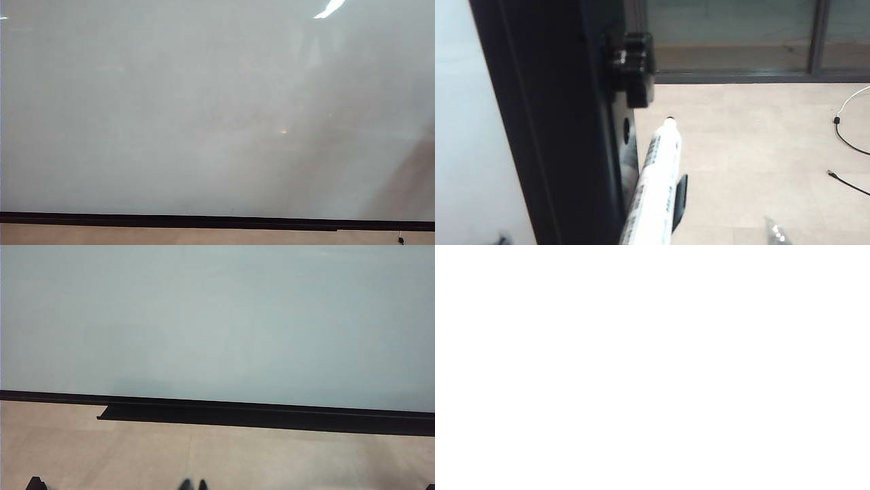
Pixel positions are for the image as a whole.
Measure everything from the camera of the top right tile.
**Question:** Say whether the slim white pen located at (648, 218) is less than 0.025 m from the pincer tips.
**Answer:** Yes.

